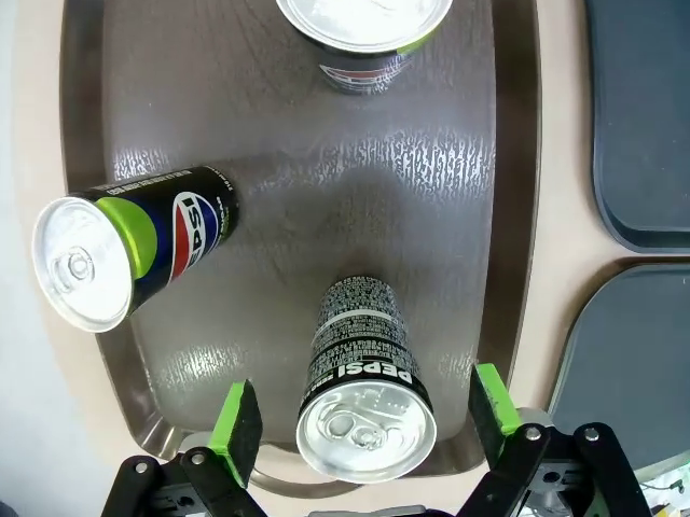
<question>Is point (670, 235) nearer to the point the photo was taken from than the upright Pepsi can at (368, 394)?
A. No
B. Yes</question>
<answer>A</answer>
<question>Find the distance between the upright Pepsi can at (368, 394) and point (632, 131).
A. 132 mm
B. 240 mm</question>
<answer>B</answer>
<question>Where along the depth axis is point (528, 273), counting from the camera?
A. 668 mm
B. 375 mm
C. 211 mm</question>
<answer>C</answer>
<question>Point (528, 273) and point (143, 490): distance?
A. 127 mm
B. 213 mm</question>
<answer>B</answer>
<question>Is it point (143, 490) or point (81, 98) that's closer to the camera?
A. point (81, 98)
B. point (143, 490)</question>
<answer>B</answer>
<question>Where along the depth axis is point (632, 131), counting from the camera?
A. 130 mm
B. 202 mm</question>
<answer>B</answer>
